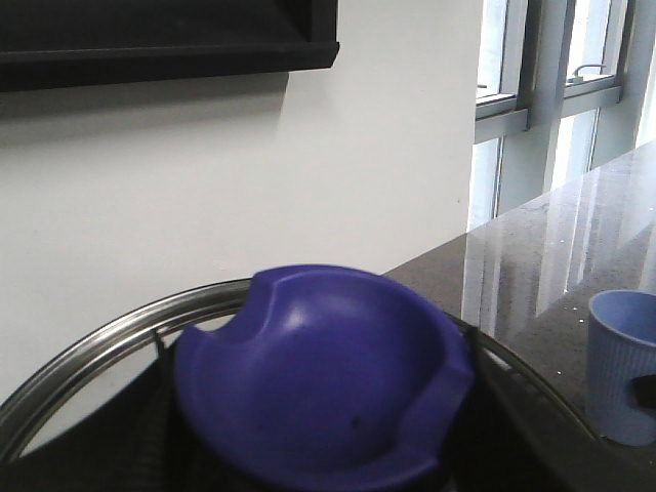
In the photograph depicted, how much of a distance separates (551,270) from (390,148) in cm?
29.5

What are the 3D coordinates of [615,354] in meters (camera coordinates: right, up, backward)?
(0.224, -0.100, -0.397)

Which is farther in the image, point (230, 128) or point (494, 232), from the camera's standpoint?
point (494, 232)

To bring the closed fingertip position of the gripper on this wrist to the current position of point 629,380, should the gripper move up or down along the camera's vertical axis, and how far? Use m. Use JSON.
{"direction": "down", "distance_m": 0.087}

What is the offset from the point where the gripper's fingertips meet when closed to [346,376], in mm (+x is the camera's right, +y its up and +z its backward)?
(4, 1, 9)

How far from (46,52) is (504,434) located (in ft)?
1.08

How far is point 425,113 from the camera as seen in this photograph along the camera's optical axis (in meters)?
0.69

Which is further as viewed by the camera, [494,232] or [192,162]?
[494,232]

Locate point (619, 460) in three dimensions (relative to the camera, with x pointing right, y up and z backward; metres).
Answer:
(0.039, -0.032, -0.068)

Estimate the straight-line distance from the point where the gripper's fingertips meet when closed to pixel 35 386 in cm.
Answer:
9.0

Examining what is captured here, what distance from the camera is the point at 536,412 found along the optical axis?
87 millimetres

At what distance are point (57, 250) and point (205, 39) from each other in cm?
20.4

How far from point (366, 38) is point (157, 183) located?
0.29 meters

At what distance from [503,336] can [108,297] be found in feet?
1.37

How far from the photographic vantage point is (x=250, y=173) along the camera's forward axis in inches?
20.28

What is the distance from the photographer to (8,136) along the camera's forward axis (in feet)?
1.20

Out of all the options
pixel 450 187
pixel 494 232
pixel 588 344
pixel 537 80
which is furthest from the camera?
pixel 537 80

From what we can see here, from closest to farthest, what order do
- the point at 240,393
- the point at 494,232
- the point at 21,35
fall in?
the point at 240,393
the point at 21,35
the point at 494,232

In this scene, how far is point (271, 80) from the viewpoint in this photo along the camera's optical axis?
0.50m

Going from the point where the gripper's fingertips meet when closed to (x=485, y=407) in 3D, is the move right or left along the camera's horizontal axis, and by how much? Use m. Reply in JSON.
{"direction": "right", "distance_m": 0.031}

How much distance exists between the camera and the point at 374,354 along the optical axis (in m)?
0.11

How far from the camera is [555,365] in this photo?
0.53 meters

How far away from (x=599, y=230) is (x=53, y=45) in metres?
0.82

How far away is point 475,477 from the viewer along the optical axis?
0.313ft

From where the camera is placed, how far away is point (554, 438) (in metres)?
0.08

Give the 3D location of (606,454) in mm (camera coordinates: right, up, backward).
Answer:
(39, -32, -72)
